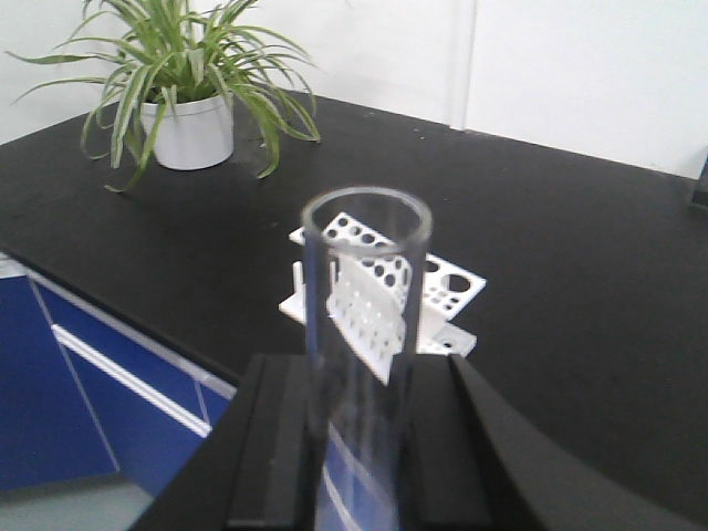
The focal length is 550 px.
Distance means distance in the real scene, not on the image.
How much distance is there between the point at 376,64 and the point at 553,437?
854mm

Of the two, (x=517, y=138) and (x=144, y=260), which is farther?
(x=517, y=138)

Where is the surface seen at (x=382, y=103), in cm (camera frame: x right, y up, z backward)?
(6.4, 31.3, -118.6)

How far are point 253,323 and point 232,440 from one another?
57.7 centimetres

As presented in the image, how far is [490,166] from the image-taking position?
0.96m

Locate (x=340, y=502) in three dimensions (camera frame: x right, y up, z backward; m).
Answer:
(-0.002, -0.048, -0.104)

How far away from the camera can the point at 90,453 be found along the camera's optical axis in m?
1.19

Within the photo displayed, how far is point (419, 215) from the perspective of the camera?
0.09m

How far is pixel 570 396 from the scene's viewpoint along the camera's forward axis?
556 mm

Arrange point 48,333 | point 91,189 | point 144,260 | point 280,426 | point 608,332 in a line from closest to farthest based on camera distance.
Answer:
point 280,426
point 608,332
point 144,260
point 91,189
point 48,333

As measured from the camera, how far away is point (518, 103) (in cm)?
102.1

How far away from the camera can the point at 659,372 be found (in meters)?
0.58

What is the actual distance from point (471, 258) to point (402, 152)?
34.2 cm

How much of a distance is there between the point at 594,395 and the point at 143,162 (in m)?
0.71

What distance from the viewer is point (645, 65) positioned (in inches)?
34.40

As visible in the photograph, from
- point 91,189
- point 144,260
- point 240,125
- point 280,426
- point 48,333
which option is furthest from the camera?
point 240,125

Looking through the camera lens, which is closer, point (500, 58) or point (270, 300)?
point (270, 300)

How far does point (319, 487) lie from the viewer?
97 mm

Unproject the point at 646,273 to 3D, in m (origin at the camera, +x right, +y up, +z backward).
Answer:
(0.382, -0.034, -0.716)

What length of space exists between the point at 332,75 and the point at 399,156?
0.34 metres

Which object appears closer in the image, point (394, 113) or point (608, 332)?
point (608, 332)

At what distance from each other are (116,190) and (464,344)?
25.23 inches

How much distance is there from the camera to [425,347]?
57.9cm
